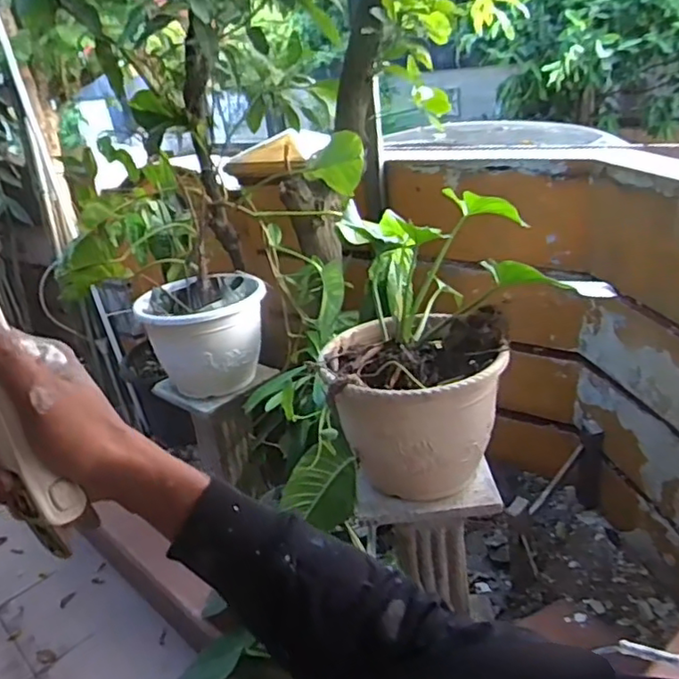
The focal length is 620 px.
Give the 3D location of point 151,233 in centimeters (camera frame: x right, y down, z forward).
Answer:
(-73.7, -41.8, 243.1)

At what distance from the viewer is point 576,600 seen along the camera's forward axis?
5.898ft

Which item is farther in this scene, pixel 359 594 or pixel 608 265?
pixel 608 265

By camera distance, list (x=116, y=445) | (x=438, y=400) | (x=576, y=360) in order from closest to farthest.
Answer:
1. (x=116, y=445)
2. (x=438, y=400)
3. (x=576, y=360)

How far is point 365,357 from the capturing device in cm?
126.9

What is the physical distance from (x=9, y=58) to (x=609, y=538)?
2.724 m

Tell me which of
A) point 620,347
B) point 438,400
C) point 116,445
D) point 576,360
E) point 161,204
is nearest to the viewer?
point 116,445

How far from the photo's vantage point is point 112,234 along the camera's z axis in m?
2.383

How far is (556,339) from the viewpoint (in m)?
2.050

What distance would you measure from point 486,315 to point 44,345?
3.322ft

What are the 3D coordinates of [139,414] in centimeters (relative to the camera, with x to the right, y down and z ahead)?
(-89.0, 33.5, 275.1)

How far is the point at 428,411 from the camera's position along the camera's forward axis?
45.86 inches

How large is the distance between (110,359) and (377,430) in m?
1.865

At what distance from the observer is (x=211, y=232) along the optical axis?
2.033 m

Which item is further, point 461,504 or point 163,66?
point 163,66

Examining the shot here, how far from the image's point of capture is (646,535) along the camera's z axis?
5.949ft

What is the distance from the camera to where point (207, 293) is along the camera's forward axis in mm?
1921

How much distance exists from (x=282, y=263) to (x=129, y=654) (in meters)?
1.296

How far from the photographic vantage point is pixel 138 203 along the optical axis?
243.0 centimetres

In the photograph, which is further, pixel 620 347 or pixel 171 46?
pixel 171 46

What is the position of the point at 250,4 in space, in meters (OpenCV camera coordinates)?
(-0.253, -0.959, 1.768)

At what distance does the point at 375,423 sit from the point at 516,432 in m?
1.171

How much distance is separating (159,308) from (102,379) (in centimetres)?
110.7
